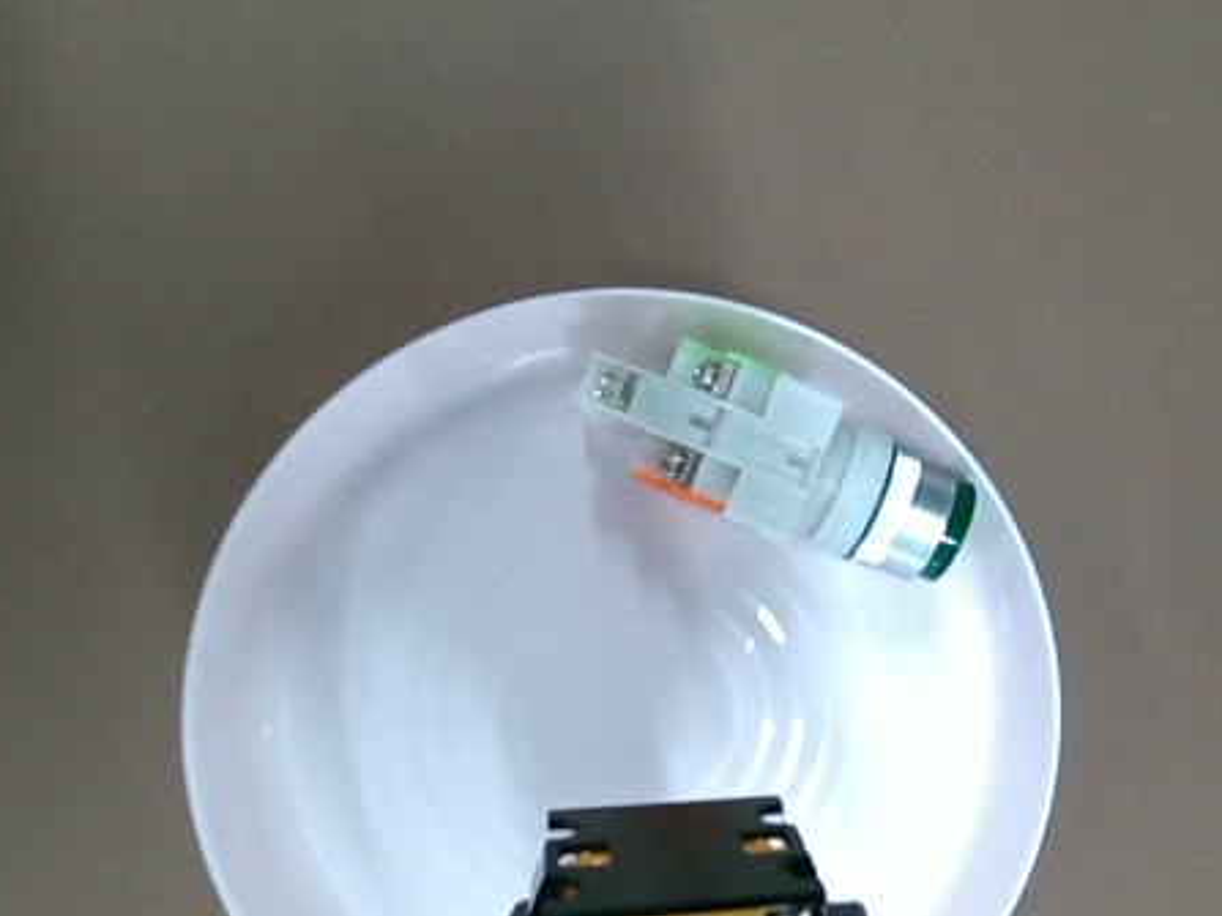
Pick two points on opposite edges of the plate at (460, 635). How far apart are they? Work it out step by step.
Real size ≈ 18.1 cm
Edges: (184, 694), (1048, 623)
Size in pixels = √((1048 − 184)² + (694 − 623)²) = 867 px
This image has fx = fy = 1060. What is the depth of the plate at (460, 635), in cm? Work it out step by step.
Depth = focal length × real size / size in pixels = 1060 × 18.1 / 867 = 22.1 cm
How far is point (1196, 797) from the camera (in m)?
0.255
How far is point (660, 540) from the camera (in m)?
0.235
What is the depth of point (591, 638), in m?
0.236
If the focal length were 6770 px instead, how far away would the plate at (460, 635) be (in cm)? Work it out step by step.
Depth = focal length × real size / size in pixels = 6770 × 18.1 / 867 = 141.3 cm
